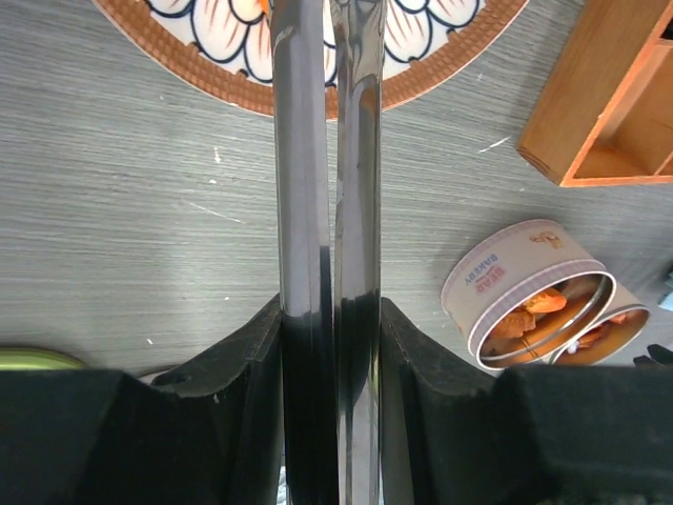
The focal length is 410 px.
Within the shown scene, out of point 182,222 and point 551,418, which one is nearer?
point 551,418

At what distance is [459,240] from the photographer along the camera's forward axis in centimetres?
34.6

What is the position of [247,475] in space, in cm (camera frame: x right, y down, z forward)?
(-1.6, 4.0, 7.4)

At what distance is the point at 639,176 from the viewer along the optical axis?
0.284 m

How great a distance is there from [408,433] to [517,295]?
11.09 inches

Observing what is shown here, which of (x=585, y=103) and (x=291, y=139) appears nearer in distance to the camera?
(x=291, y=139)

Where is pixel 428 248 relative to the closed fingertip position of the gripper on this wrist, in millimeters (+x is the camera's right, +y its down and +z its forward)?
(78, -22, 192)

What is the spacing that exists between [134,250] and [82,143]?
0.074 m

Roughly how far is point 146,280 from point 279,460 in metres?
0.196

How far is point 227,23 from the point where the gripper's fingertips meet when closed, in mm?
123

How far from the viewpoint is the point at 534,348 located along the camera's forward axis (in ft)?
1.357

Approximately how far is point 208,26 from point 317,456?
164 millimetres

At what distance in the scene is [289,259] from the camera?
0.362 ft

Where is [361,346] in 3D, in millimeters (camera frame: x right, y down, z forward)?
(7, 26, 118)

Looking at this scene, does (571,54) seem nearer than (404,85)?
No

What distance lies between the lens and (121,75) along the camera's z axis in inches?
7.35

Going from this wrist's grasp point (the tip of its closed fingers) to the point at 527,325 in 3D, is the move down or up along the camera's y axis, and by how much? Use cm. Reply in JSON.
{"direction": "down", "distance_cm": 4.9}

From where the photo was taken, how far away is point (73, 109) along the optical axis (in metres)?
0.190

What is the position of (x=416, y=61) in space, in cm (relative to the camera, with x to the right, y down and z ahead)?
(3.8, -9.1, 19.5)

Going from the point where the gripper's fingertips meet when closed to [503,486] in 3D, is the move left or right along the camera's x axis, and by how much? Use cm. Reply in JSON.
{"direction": "right", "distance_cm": 1.9}

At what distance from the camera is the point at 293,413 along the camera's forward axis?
0.111 m

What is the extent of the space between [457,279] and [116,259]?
26.8 cm

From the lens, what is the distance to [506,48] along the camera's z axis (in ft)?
0.783

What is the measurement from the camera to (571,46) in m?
0.245

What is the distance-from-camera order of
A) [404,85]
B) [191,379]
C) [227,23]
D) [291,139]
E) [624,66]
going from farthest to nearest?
1. [624,66]
2. [404,85]
3. [227,23]
4. [291,139]
5. [191,379]

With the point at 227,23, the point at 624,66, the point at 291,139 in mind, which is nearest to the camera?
the point at 291,139

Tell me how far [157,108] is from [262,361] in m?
0.165
